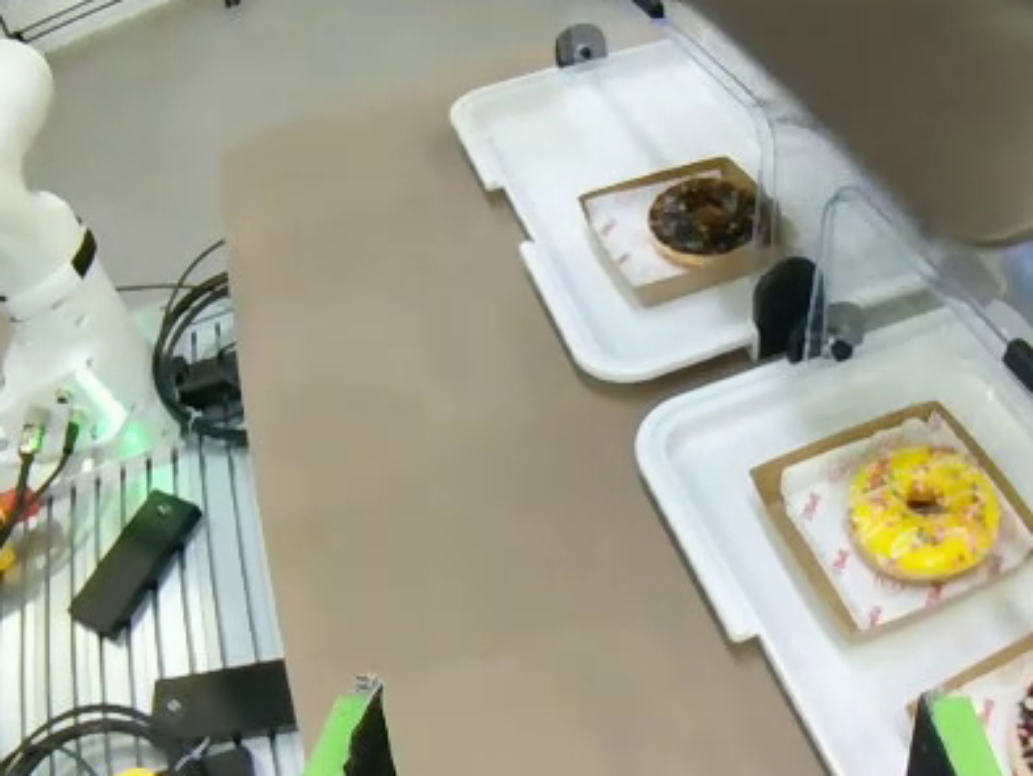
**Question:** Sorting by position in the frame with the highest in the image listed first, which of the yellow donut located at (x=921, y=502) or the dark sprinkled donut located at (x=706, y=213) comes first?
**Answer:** The dark sprinkled donut

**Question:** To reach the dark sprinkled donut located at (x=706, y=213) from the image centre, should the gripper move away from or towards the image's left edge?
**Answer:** Away from

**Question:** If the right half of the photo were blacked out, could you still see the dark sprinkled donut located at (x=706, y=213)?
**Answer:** No

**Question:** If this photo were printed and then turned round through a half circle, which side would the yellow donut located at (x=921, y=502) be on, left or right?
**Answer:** Left

